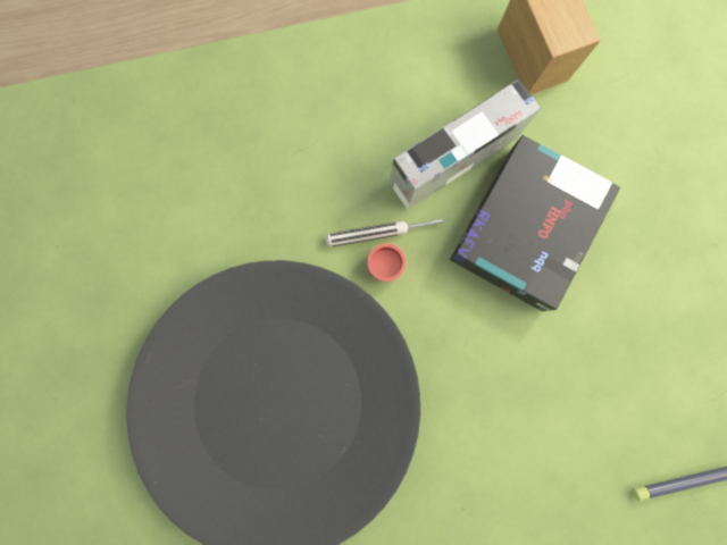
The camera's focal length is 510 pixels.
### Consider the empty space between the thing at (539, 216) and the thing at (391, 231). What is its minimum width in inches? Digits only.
0.9

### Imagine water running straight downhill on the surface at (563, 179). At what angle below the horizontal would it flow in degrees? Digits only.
0

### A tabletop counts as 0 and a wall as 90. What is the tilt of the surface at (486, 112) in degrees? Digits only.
0

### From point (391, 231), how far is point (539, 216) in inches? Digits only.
5.1

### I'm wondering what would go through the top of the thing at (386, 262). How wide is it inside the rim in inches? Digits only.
1.1

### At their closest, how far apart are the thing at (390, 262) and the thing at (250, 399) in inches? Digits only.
0.6

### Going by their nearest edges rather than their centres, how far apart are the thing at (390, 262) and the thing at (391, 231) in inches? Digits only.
0.3

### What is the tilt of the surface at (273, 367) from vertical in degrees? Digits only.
90

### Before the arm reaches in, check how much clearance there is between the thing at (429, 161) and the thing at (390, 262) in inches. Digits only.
1.6

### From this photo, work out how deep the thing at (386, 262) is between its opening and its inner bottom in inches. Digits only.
0.6

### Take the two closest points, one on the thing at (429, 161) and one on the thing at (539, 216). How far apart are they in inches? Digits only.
0.2

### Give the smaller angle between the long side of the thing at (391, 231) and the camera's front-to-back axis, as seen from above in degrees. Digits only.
79

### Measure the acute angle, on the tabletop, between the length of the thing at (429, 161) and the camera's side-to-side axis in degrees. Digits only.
33

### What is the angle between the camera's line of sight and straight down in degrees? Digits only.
7

